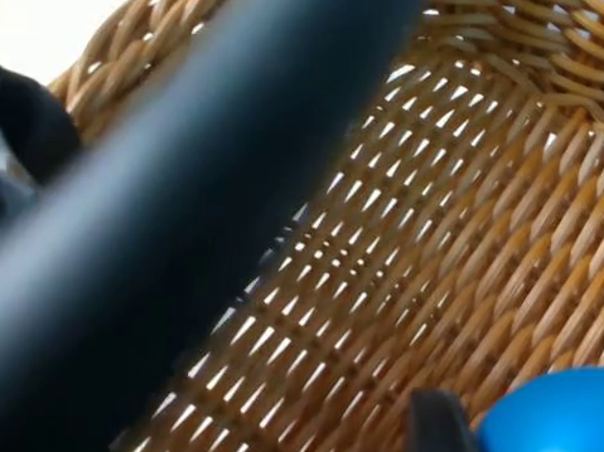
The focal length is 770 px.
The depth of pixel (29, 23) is 39.6 cm.
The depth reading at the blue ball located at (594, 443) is 10.5 cm.
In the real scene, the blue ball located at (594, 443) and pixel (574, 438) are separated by 0.3 cm, point to point.
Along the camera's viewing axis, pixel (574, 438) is 10.6 cm out.
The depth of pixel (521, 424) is 11.2 cm.
